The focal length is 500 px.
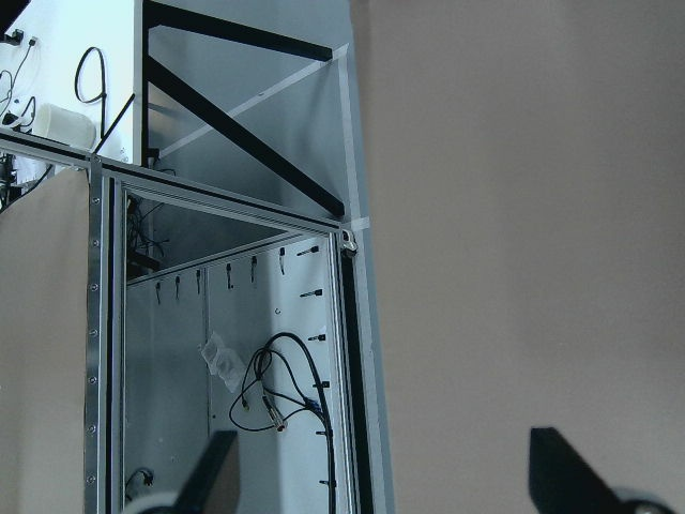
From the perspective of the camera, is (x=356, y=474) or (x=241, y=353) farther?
(x=241, y=353)

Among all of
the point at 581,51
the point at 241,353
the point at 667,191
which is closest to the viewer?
the point at 667,191

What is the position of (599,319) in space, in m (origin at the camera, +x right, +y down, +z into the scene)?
(0.197, 0.046, 0.379)

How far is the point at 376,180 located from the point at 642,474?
0.35 m

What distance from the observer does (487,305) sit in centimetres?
43.7

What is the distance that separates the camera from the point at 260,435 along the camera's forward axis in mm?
1452

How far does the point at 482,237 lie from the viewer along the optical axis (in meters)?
0.45

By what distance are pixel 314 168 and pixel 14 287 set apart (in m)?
0.86

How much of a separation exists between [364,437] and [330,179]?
2.396ft

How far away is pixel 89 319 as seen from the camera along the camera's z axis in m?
0.79

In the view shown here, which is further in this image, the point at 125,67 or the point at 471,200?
the point at 125,67

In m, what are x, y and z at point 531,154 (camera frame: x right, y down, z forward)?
(0.165, -0.091, 0.433)

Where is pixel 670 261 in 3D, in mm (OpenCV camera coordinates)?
(237, 2, 357)

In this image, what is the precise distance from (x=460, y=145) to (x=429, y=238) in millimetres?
93

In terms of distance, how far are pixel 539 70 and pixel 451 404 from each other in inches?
11.98

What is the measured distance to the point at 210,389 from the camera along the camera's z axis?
1.60 meters

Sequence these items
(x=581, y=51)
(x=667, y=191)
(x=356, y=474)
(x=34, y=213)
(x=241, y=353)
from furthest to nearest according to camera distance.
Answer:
(x=241, y=353) → (x=356, y=474) → (x=34, y=213) → (x=581, y=51) → (x=667, y=191)

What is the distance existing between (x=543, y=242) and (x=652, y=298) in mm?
91

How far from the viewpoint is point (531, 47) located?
0.44 meters

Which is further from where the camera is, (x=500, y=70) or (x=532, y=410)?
(x=500, y=70)

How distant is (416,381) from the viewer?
0.47 m

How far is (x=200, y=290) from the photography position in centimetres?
173.9

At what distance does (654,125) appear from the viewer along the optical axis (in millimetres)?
378
